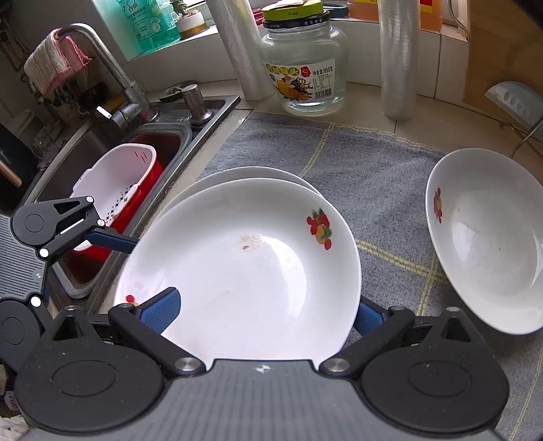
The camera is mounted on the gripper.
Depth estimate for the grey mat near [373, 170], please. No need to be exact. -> 9 in
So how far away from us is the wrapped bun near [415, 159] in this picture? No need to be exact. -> I can't see the wrapped bun here.
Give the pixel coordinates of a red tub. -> [115, 183]
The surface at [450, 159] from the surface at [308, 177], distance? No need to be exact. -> 6 in
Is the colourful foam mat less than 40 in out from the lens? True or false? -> I can't spot any colourful foam mat.
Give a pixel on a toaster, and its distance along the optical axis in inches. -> I can't see the toaster here.
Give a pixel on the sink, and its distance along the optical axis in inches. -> [190, 142], 14 in
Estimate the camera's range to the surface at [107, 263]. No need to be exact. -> 11 in
